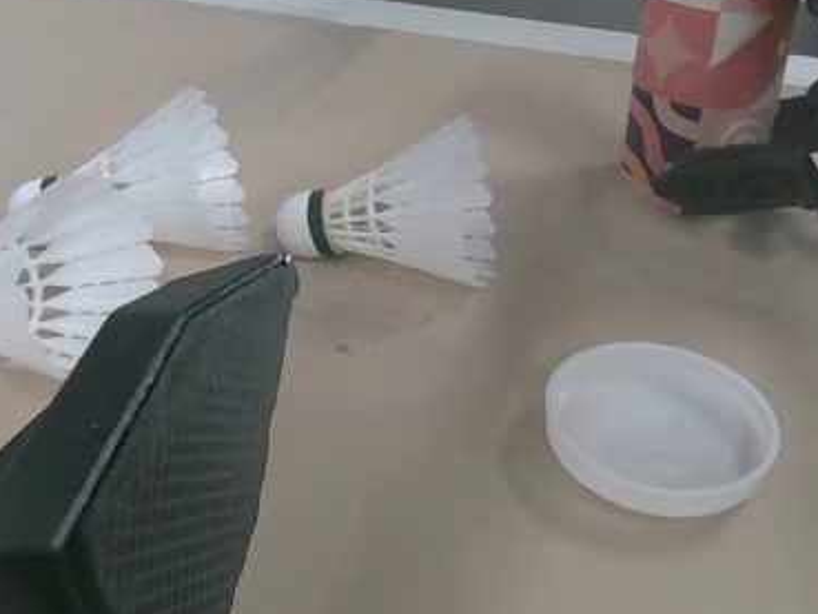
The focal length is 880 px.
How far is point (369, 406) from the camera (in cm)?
26.4
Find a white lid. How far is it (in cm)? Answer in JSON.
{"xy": [661, 428], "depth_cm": 26.4}
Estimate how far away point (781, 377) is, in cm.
30.1
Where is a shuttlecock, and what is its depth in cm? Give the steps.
Location: (415, 216)
Endpoints: (284, 201), (491, 201)
Size in the image = 491 - 284 = 207 px
Real size ≈ 7.8 cm
Depth = focal length * real size / size in the image = 880 * 7.8 / 207 = 33.2 cm
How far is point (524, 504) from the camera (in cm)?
23.5
